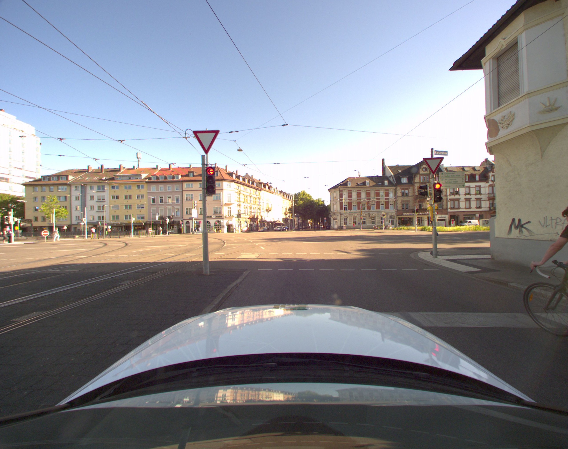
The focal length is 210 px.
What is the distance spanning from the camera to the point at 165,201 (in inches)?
2296

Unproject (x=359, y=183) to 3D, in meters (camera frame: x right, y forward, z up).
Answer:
(19.82, 58.68, 10.91)

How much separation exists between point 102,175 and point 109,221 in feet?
48.1

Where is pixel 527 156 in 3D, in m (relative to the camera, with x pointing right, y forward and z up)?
(7.28, 6.46, 2.01)

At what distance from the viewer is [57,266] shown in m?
8.23

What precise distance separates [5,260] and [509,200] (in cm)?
2240

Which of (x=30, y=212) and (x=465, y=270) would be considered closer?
(x=465, y=270)

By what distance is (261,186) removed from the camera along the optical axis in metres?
77.5

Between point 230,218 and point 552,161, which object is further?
point 230,218

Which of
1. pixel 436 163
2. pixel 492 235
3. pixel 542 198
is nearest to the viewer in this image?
pixel 542 198

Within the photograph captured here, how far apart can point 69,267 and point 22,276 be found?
4.36ft

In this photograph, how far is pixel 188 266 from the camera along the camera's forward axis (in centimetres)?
766

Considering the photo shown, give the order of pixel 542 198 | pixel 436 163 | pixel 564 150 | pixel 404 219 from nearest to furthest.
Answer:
pixel 564 150, pixel 542 198, pixel 436 163, pixel 404 219

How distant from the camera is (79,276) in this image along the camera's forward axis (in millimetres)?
6306

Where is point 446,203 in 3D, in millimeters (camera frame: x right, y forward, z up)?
(42606, 56969, 5312)

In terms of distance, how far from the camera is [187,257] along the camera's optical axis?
9.85 metres

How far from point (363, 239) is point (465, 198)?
56.1 metres

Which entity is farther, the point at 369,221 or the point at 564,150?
the point at 369,221

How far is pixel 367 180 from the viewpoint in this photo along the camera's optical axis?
5767 cm

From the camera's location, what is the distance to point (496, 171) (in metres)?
7.49

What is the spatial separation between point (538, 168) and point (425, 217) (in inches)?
2291

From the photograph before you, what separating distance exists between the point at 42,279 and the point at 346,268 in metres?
9.00

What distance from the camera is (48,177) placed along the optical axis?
59589mm
